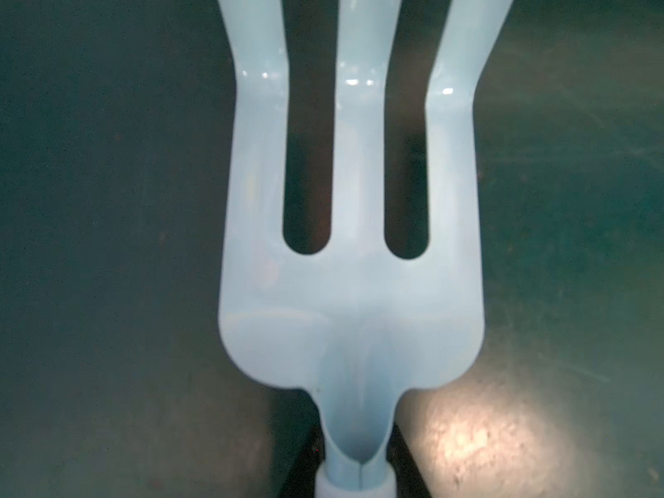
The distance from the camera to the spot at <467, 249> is 8.8 centimeters.
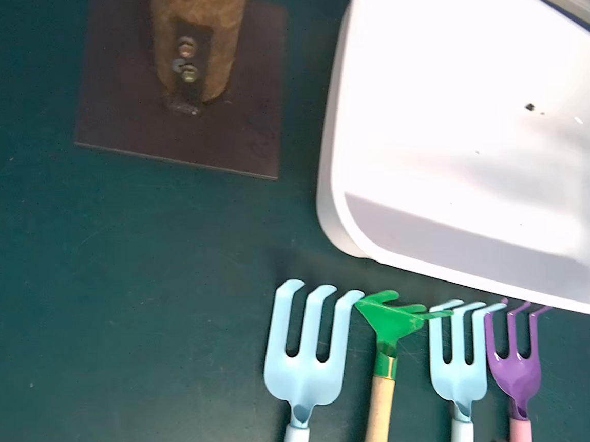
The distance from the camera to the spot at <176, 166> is 26.3 centimeters.
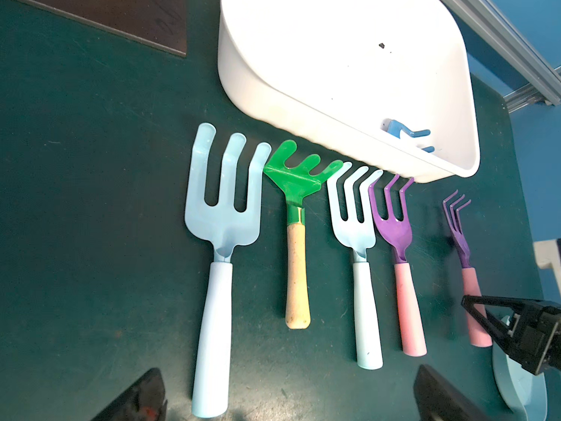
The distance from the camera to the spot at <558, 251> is 26.4 centimeters.
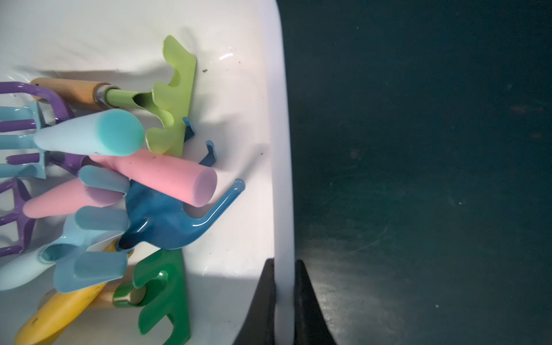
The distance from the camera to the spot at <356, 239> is 13.7 centimeters.
